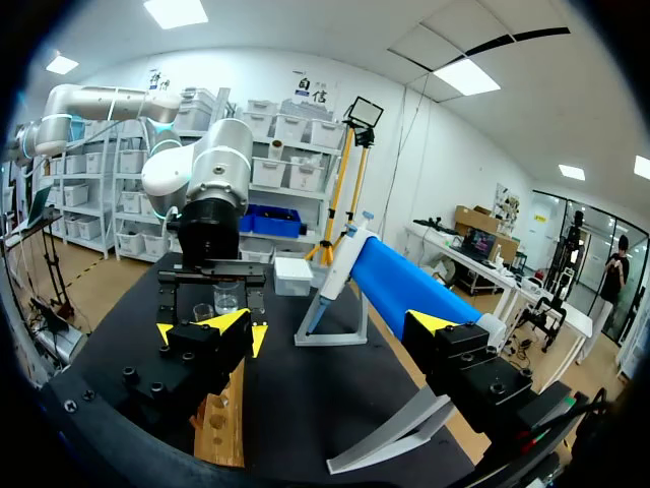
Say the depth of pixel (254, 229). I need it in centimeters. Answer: It's about 177.2 centimeters away.
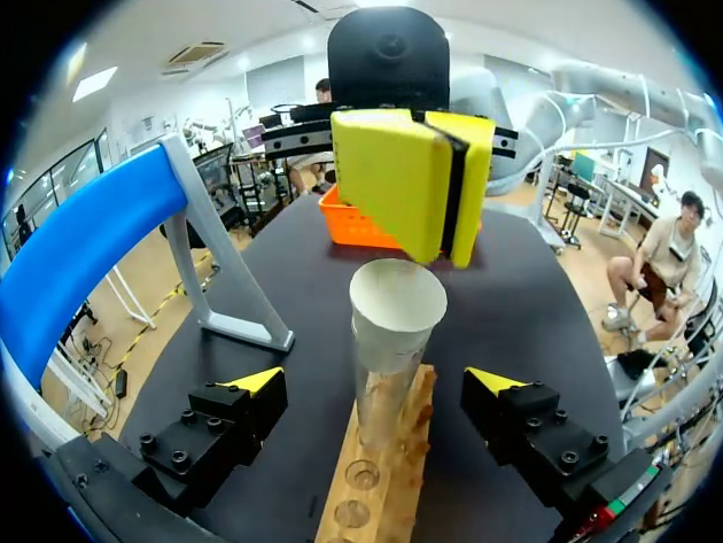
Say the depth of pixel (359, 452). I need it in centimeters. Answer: It's about 17.4 centimeters away.
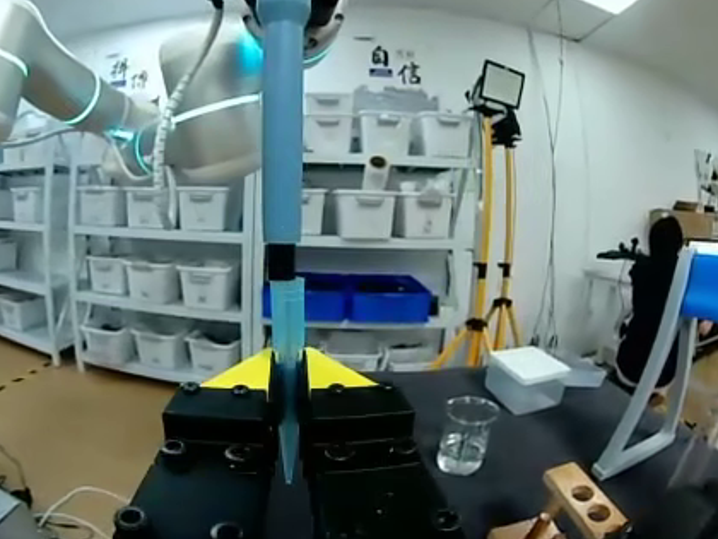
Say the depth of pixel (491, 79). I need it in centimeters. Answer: It's about 149.1 centimeters away.
